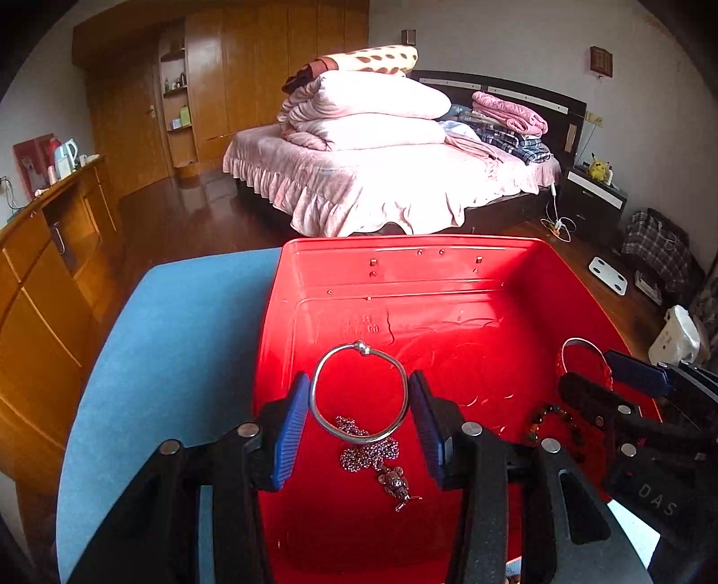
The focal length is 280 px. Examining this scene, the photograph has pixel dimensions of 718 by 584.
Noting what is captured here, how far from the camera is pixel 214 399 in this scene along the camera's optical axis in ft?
0.594

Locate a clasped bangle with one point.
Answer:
(359, 391)

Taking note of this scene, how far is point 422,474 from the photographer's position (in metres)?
0.146

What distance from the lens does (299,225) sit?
95.3 centimetres

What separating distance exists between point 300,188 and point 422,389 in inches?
38.80

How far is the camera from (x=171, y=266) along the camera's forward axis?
0.301 metres

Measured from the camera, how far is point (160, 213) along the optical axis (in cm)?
178.5

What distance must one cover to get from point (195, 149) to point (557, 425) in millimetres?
3423

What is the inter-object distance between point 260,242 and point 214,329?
123.3 centimetres

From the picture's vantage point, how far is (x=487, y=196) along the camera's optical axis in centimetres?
109.7

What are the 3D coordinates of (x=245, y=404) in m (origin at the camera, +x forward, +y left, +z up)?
(0.181, 0.083, -0.072)

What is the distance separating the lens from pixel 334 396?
0.188 meters

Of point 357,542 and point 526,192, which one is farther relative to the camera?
point 526,192

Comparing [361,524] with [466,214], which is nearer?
[361,524]

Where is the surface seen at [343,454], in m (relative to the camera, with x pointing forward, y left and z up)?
(0.156, 0.010, -0.093)

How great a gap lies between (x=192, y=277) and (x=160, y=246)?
1.560 m

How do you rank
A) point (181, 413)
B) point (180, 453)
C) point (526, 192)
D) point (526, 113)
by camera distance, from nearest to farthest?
point (180, 453) < point (181, 413) < point (526, 113) < point (526, 192)

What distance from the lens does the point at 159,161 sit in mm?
2380
